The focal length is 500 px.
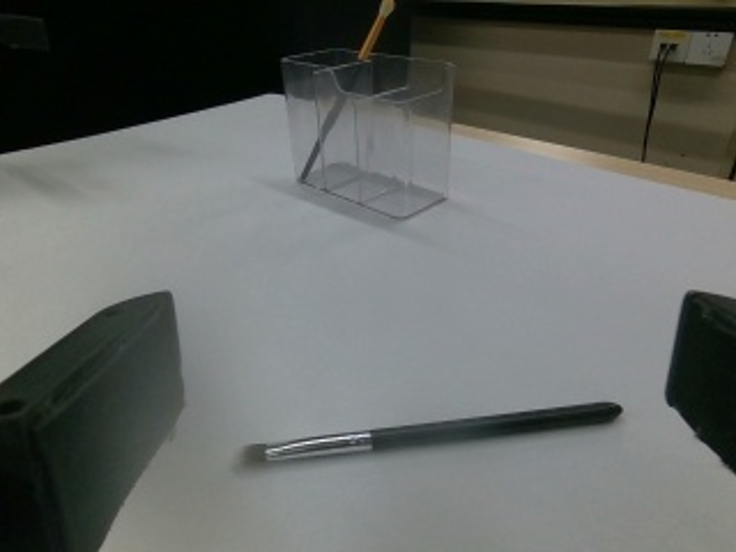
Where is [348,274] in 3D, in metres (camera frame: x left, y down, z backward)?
(0.012, -0.001, -0.305)

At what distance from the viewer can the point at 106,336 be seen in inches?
2.65

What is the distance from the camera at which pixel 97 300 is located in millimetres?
292

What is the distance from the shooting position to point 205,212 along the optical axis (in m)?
0.388

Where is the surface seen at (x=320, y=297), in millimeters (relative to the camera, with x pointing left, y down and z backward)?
(27, 12, -286)

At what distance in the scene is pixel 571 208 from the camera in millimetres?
371

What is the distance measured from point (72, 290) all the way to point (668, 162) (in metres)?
1.543

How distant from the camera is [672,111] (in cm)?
133.3

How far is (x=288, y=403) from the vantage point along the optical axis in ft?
0.715

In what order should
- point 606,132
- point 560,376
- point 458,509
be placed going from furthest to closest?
1. point 606,132
2. point 560,376
3. point 458,509

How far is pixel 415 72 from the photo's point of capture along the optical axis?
364 millimetres

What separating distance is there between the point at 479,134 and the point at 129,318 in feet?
1.915

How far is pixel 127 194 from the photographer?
42.5cm

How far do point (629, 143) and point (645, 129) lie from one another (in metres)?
0.055

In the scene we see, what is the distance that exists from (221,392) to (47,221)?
10.14 inches

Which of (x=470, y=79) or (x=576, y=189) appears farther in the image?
(x=470, y=79)

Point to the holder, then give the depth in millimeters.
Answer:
(373,129), 339 millimeters

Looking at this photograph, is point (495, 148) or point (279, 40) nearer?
point (495, 148)
